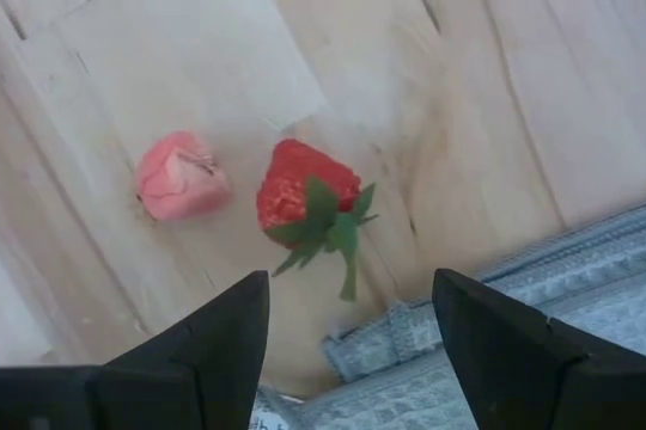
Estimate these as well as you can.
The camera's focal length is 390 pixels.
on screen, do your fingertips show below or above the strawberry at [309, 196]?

Below

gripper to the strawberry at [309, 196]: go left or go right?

Left

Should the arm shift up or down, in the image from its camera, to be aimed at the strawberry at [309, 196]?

Up

